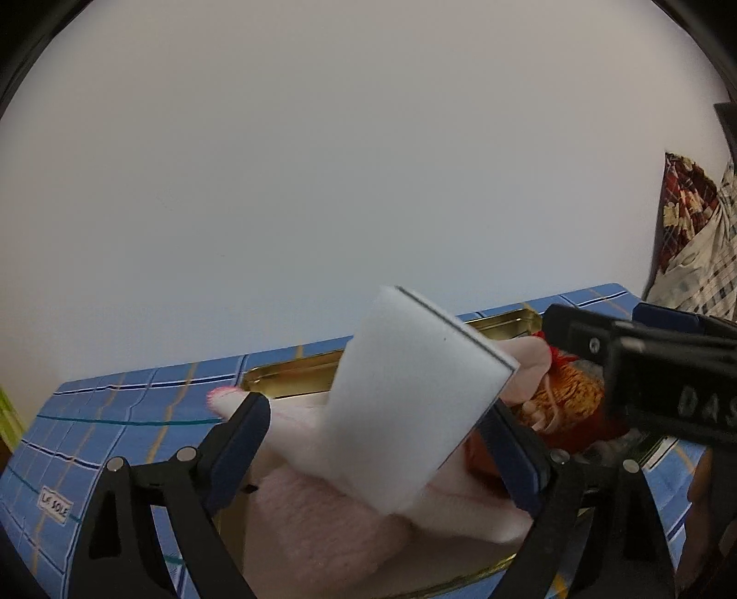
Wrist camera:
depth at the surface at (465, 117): 26.7 centimetres.
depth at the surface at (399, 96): 25.0 centimetres.
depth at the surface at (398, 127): 27.0 centimetres.
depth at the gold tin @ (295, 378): 26.4 centimetres.
